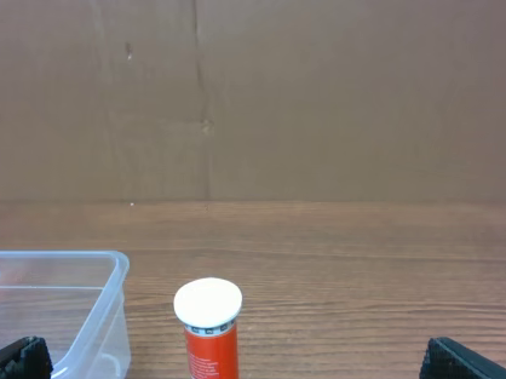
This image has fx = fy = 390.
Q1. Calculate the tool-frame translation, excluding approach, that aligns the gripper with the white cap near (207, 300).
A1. left by 1.2 cm, down by 5.0 cm

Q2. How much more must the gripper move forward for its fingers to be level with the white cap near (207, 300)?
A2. roughly 9.0 cm

